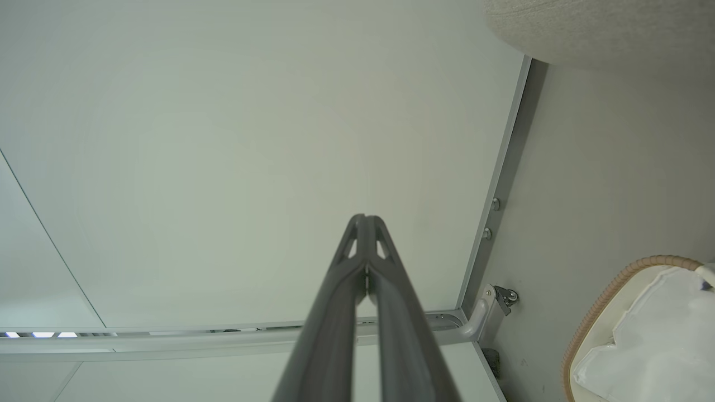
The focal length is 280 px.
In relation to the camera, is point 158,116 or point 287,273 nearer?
point 158,116

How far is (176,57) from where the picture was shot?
513 millimetres

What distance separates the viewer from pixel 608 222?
474mm

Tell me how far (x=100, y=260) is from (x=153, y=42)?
1.870ft

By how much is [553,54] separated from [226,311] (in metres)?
0.960

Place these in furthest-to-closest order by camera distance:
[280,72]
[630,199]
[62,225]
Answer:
[62,225]
[280,72]
[630,199]

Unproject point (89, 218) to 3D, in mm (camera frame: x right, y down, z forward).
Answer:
(-641, 43, 631)

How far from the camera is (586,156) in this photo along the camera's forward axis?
0.515 meters

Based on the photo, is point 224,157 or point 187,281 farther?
point 187,281

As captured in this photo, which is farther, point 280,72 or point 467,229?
point 467,229

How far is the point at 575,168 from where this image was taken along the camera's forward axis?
54.2cm

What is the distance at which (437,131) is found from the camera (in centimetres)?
63.4

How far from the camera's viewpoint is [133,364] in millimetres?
719

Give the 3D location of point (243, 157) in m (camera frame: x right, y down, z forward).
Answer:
(-0.256, -0.096, 0.617)

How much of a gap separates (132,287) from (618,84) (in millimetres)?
1200

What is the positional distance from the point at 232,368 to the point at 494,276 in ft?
2.620

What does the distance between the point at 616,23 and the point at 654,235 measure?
404mm

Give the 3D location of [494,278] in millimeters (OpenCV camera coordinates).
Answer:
(422, 241, 836)

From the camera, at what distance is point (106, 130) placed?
1.811 feet

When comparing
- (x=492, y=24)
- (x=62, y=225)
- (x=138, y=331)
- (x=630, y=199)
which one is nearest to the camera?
(x=492, y=24)

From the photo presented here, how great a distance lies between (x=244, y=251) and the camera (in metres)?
0.731

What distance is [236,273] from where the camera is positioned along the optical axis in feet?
2.505

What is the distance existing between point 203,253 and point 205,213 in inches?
5.00
